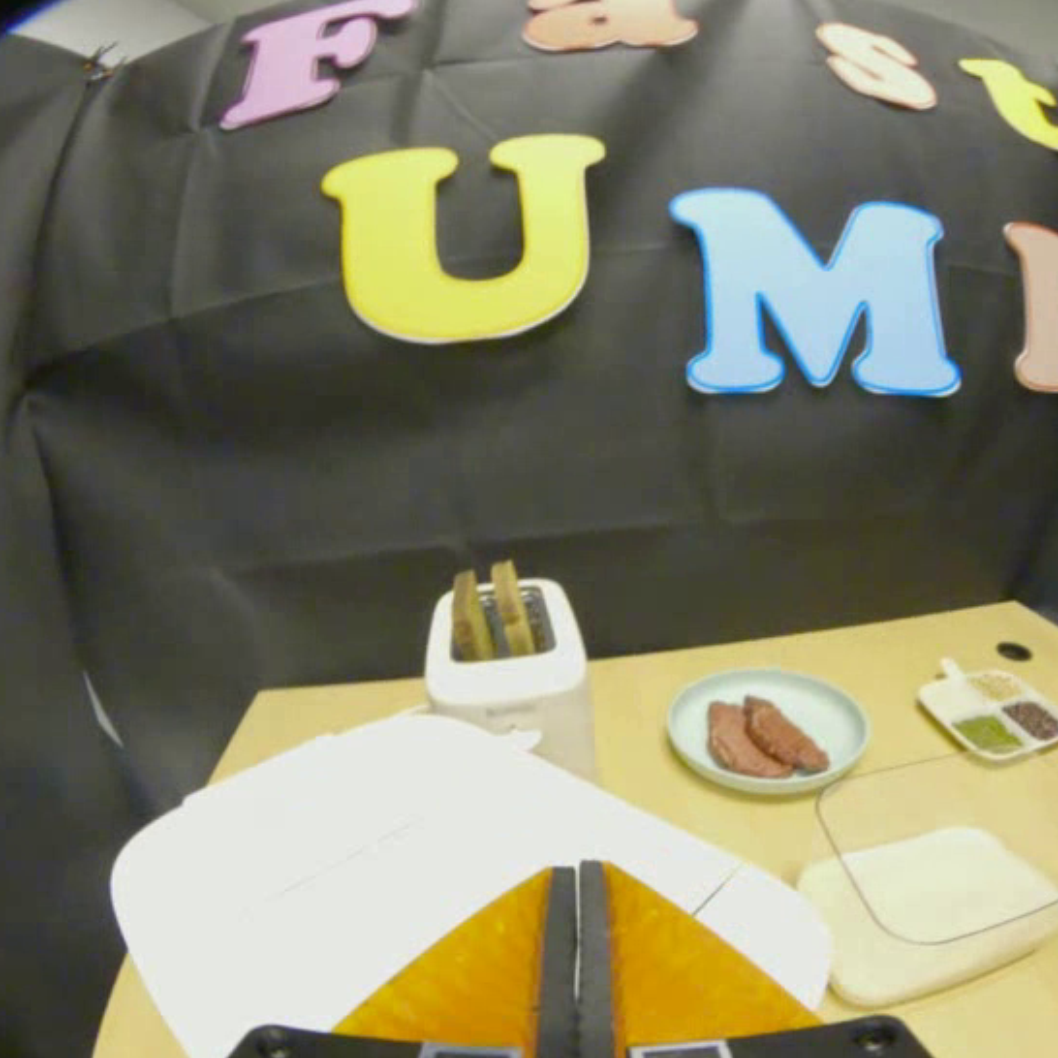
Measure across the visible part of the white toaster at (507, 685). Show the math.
Physical span ≈ 13.2 cm
Edge pixels: (426, 694), (586, 678)
Span in the image = √((586 − 426)² + (694 − 678)²) = 161 px
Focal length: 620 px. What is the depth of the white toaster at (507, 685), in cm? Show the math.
Depth = focal length × physical span ÷ span in the image = 620 × 13.2 ÷ 161 = 50.8 cm
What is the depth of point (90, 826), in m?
0.65
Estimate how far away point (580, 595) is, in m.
0.83
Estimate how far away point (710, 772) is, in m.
0.58
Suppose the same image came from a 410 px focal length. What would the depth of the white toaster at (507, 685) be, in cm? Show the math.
Depth = focal length × physical span ÷ span in the image = 410 × 13.2 ÷ 161 = 33.6 cm
